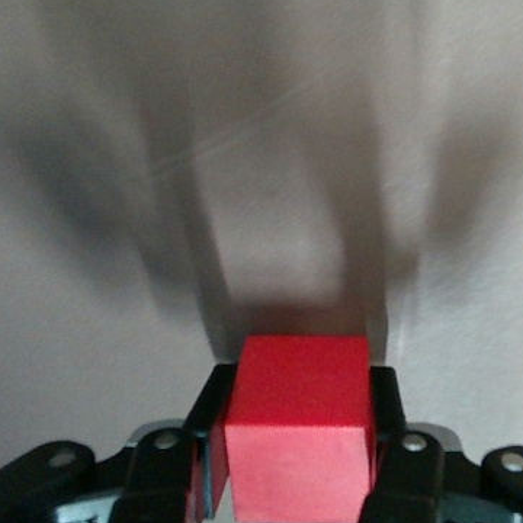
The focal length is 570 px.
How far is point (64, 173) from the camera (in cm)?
14.5
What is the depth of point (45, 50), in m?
0.131
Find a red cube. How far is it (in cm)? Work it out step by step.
Position in the image: (298, 422)
Edges: (225, 430), (372, 430)
Size in pixels = 372 - 225 = 147 px
Real size ≈ 3.3 cm
Depth = focal length · real size / size in pixels = 570 · 3.3 / 147 = 12.8 cm
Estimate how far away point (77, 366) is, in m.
0.172
